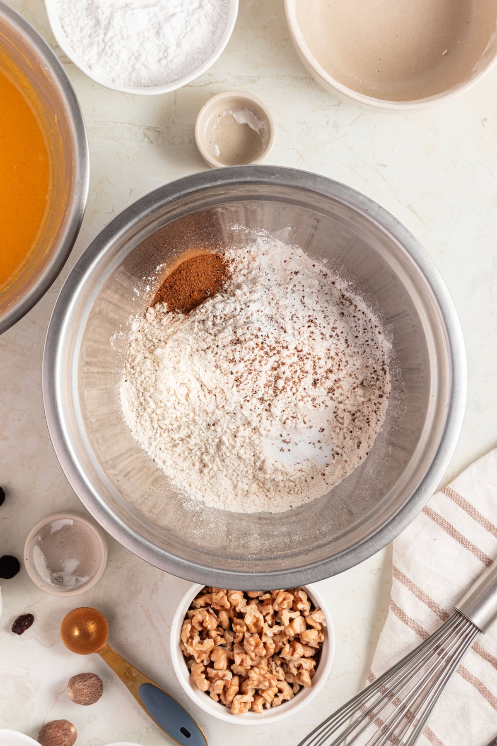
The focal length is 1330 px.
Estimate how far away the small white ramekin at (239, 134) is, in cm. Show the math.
Edges: (194, 129), (274, 129)
Physical size ≈ 5.9 cm
Size in the image = 274 − 194 = 80 px
Depth = focal length × physical size / size in the image = 1330 × 5.9 / 80 = 98.1 cm
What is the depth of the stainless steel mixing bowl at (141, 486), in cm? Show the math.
Edges: (42, 375), (465, 375)
Physical size ≈ 29.8 cm
Size in the image = 465 − 42 = 423 px
Depth = focal length × physical size / size in the image = 1330 × 29.8 / 423 = 93.7 cm
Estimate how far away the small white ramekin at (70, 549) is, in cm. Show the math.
Edges: (23, 554), (107, 554)
Physical size ≈ 6.3 cm
Size in the image = 107 − 23 = 84 px
Depth = focal length × physical size / size in the image = 1330 × 6.3 / 84 = 99.8 cm
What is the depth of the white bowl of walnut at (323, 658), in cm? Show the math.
Edges: (169, 648), (335, 648)
Physical size ≈ 12.4 cm
Size in the image = 335 − 169 = 166 px
Depth = focal length × physical size / size in the image = 1330 × 12.4 / 166 = 99.3 cm
